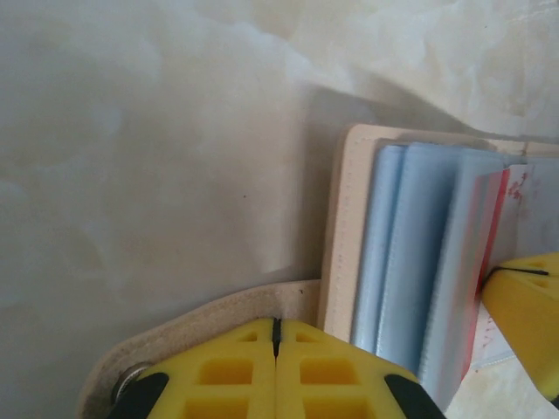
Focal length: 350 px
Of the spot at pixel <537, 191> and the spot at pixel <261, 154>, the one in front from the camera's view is the spot at pixel <261, 154>.
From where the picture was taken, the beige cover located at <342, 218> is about 8.4 cm away.
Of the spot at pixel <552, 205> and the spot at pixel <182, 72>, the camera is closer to the spot at pixel <182, 72>.
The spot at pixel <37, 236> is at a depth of 6.5 cm.
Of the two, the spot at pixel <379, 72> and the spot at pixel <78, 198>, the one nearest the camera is the spot at pixel <78, 198>.
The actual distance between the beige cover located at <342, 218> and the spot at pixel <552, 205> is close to 13.6 cm.
